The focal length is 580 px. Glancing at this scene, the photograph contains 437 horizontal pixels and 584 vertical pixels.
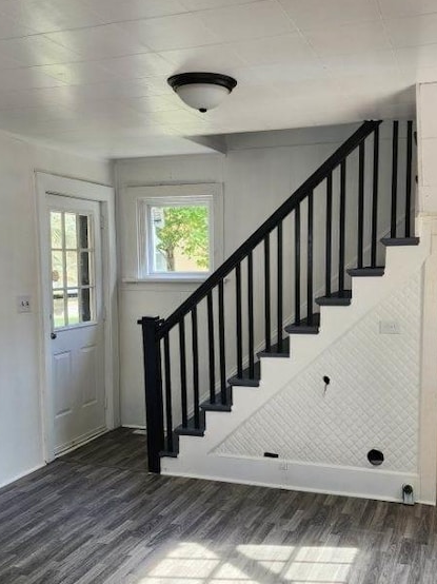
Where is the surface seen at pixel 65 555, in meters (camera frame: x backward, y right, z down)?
(-3.17, -0.83, 1.43)

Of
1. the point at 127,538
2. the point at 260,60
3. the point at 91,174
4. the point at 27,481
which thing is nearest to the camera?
the point at 260,60

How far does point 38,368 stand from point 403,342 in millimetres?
2744

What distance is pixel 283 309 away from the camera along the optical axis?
489cm

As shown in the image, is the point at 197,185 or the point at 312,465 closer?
the point at 312,465

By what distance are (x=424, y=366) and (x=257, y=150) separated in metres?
2.35

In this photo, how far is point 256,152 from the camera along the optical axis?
500 cm

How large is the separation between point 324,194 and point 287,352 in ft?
4.35

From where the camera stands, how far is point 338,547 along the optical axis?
10.3ft

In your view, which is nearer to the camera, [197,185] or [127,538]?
[127,538]

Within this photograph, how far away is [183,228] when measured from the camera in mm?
5445

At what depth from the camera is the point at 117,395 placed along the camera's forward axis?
5.63m

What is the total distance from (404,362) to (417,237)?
0.80m

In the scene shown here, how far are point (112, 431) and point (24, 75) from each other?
136 inches

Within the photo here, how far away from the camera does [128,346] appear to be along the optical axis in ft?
18.4

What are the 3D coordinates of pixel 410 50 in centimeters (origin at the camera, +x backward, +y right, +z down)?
(-253, 83, -104)

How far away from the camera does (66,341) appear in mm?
4998

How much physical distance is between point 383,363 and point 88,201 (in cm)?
296

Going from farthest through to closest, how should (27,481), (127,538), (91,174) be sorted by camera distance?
(91,174) → (27,481) → (127,538)

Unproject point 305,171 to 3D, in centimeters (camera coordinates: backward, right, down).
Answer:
(-480, 72, -98)

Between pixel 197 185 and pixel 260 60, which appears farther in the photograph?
pixel 197 185

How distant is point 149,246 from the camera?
18.2 ft

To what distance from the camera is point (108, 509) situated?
375 cm
